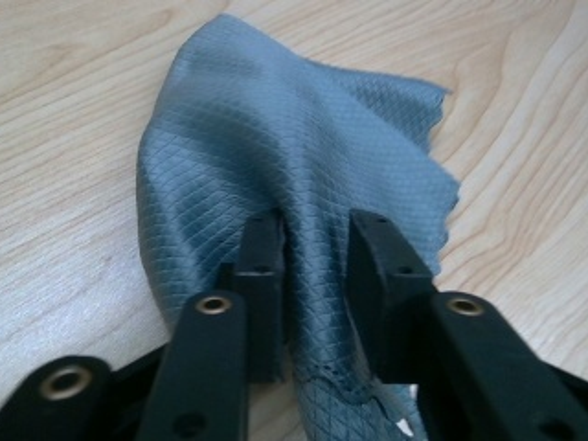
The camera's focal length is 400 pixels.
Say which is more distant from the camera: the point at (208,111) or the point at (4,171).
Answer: the point at (4,171)
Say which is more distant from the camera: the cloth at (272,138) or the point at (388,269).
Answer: the cloth at (272,138)
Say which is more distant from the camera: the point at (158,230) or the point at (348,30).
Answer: the point at (348,30)
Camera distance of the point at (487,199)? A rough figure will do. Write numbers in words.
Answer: one hundred sixty-eight millimetres
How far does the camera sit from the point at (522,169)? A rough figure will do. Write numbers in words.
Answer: one hundred eighty-one millimetres
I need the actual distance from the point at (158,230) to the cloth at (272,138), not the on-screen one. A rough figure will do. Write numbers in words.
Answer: thirty-six millimetres
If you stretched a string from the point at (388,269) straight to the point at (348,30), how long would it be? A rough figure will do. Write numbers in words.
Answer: one hundred sixty-two millimetres
